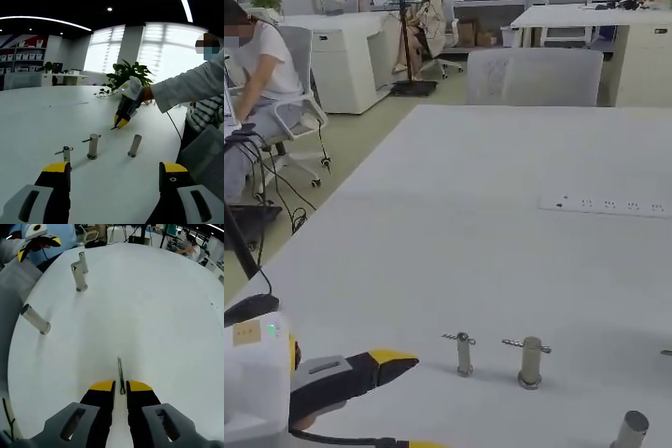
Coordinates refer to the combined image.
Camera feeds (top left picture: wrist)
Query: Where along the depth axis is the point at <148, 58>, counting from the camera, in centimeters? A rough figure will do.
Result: 246 centimeters
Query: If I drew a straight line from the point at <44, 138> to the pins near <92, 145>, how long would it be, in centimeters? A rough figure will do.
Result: 16 centimeters
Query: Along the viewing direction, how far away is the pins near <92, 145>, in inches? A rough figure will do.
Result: 10 inches
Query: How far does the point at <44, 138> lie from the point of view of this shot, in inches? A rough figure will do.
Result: 11 inches
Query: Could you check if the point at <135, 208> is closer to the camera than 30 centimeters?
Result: Yes
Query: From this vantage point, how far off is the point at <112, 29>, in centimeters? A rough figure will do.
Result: 311 centimeters
